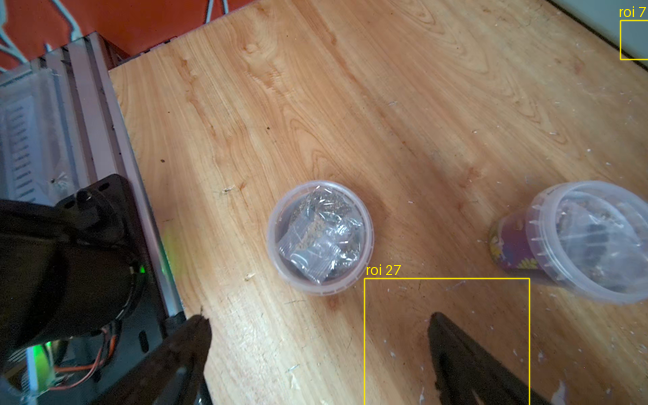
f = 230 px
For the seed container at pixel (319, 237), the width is 0.067 m.
